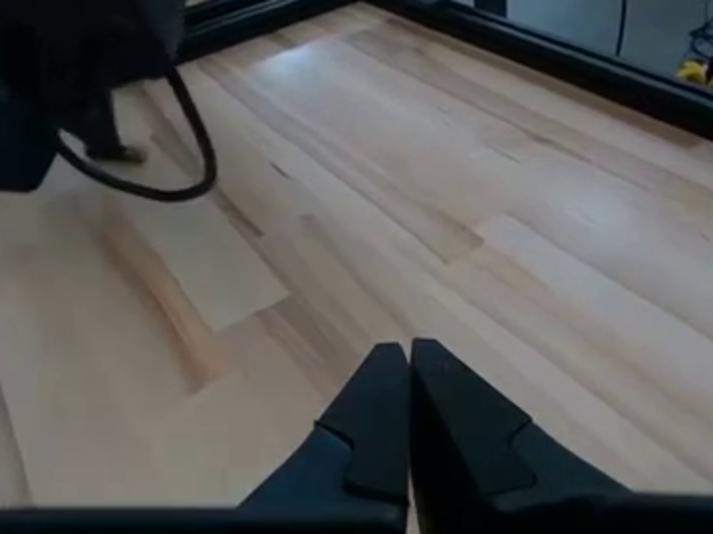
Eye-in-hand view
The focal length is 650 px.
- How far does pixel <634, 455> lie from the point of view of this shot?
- 23.2 centimetres
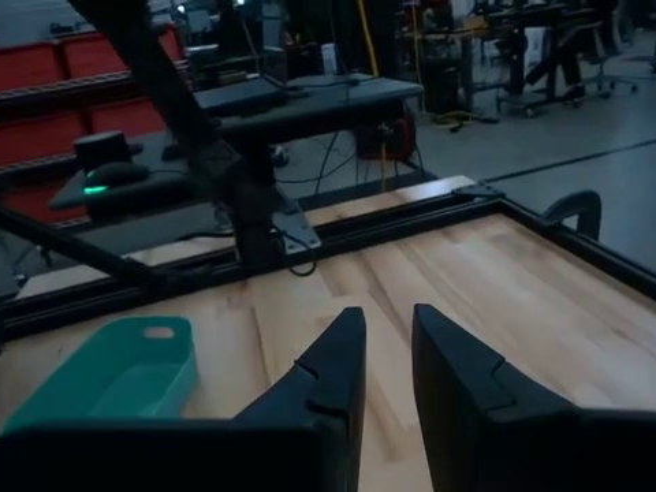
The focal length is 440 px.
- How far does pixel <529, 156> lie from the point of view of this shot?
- 332.8 centimetres
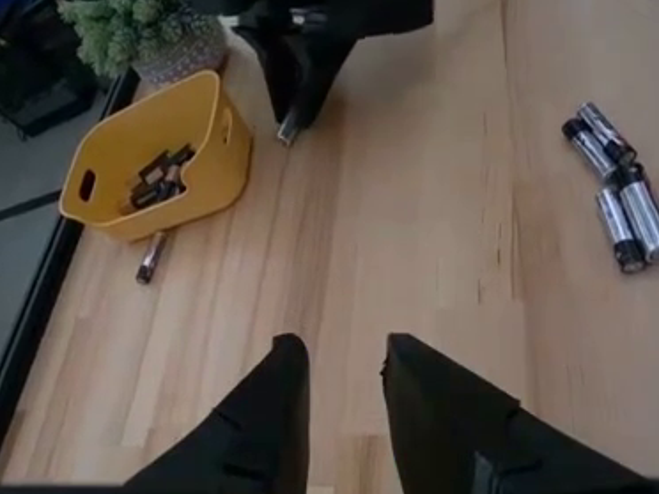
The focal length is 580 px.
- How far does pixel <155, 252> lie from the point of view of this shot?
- 44.1 centimetres
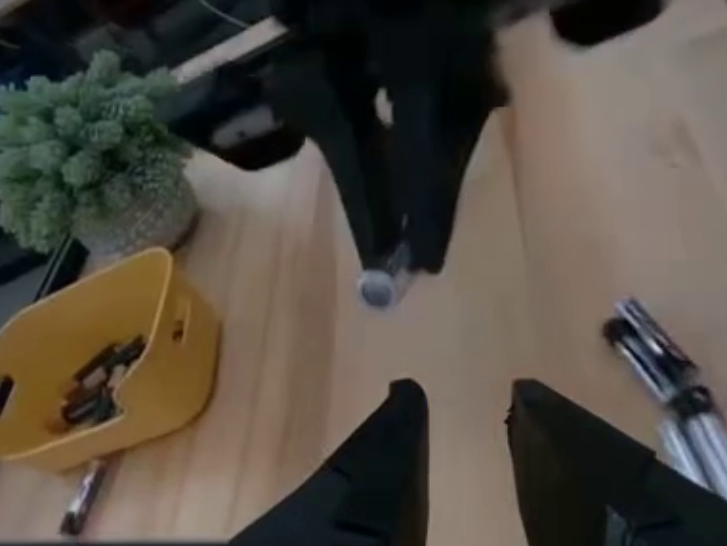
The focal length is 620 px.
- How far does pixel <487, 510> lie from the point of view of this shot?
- 23.6 centimetres
